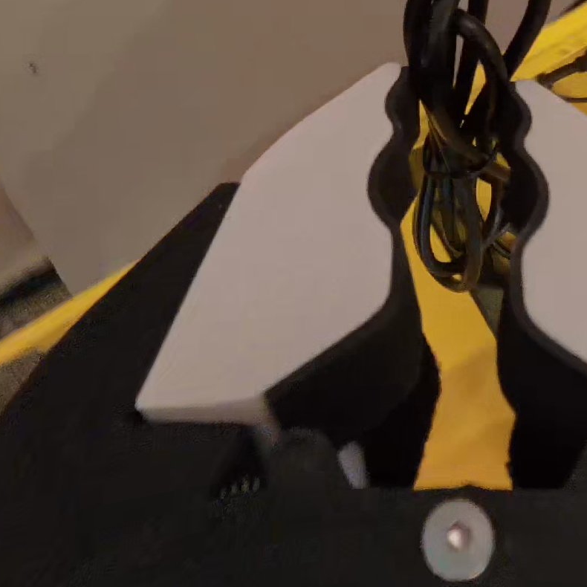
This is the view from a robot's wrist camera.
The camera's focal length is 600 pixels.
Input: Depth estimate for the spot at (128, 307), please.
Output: 8.4 cm
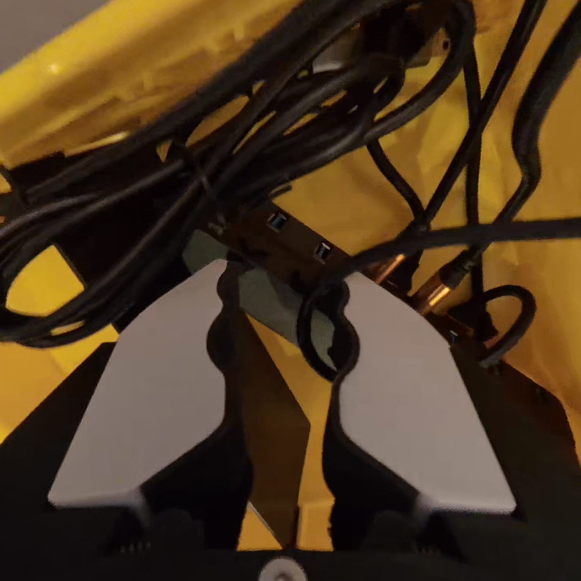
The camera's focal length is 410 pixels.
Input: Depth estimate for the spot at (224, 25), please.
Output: 7.8 cm
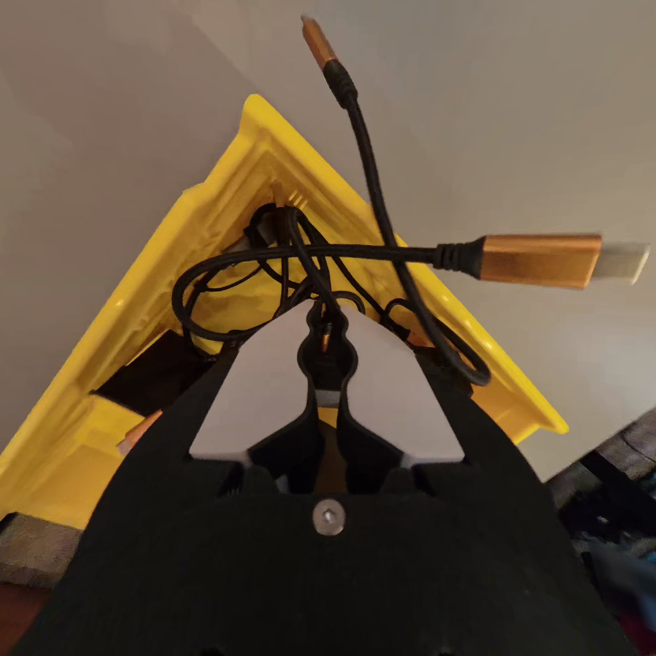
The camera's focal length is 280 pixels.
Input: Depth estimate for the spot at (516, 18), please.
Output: 15.6 cm
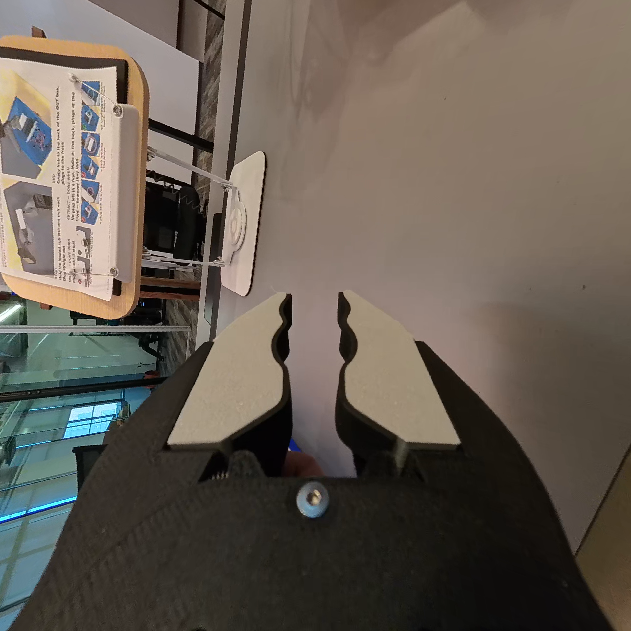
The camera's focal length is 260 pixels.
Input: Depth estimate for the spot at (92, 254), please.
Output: 36.8 cm
